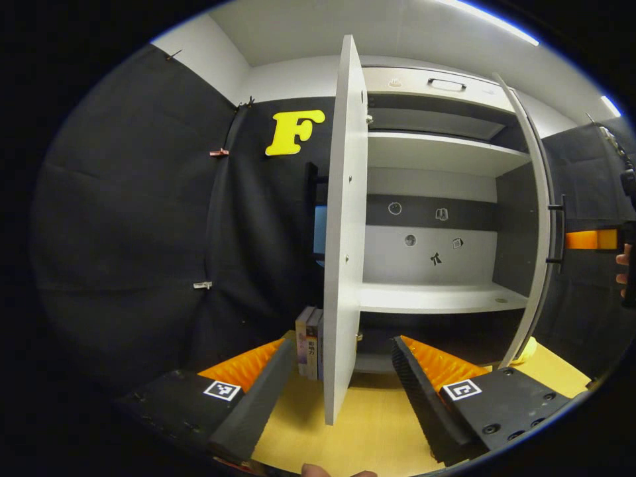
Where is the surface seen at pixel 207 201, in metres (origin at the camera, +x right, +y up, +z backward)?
(-0.529, 0.199, -0.893)

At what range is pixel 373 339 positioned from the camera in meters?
0.587

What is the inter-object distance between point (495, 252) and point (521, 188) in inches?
11.63

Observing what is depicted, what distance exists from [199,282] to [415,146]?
102.8 cm

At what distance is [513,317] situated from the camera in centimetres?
37.0

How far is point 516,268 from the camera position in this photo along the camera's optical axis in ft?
1.382

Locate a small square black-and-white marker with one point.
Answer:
(222, 389)

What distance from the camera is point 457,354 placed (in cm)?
43.0

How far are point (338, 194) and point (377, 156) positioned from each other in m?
0.482

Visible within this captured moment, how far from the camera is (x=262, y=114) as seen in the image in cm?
97.9

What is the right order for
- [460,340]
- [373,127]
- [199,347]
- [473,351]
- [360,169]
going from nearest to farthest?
[360,169]
[473,351]
[460,340]
[373,127]
[199,347]

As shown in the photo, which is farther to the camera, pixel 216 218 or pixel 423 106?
pixel 216 218

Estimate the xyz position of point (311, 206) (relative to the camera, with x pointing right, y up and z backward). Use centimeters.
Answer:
(-3.2, 16.1, -92.6)

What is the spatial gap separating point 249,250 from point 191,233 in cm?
29.3

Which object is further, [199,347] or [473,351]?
[199,347]

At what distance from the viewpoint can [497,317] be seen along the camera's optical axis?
45.5cm

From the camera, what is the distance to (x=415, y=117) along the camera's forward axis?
529mm

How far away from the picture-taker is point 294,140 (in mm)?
947
